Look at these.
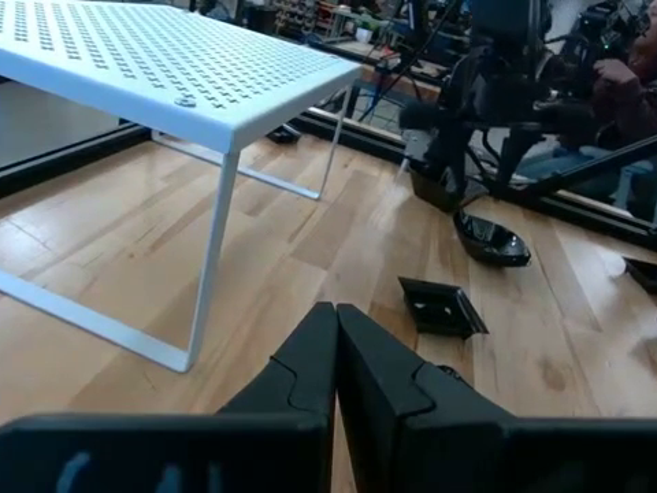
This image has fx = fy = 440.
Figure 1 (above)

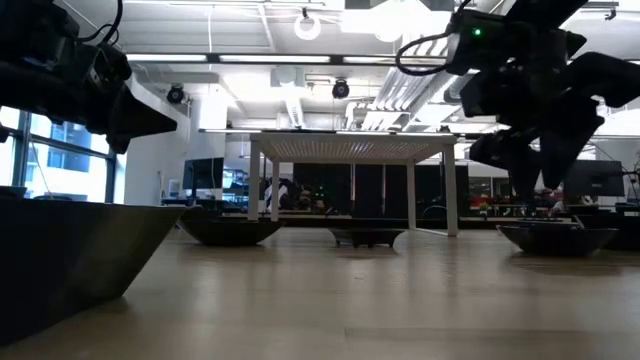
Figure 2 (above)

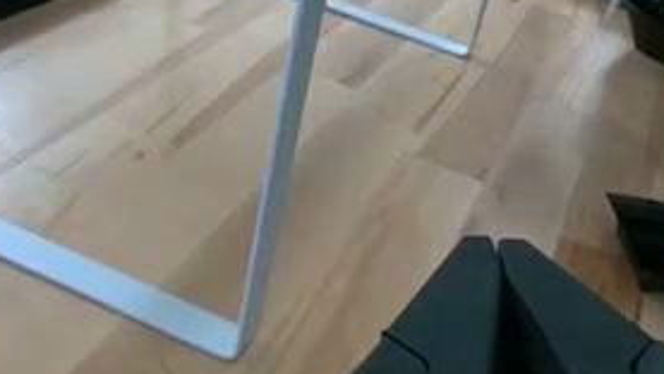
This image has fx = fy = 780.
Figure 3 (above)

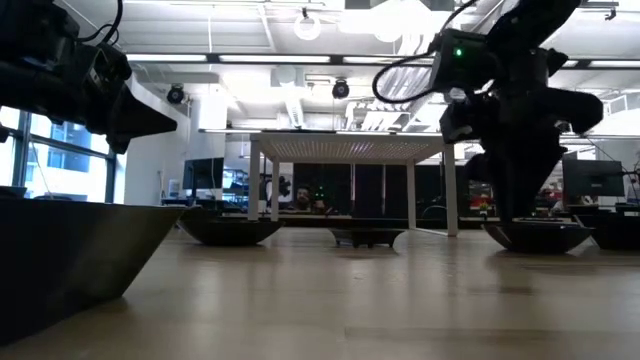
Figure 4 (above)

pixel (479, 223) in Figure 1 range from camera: 54.8 cm
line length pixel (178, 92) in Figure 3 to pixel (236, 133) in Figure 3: 4.5 cm
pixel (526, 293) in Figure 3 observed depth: 8.5 cm
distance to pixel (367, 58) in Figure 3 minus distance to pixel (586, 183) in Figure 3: 7.8 cm
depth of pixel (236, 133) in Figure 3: 38.6 cm
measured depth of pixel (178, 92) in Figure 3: 40.9 cm
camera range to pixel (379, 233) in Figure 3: 34.1 cm
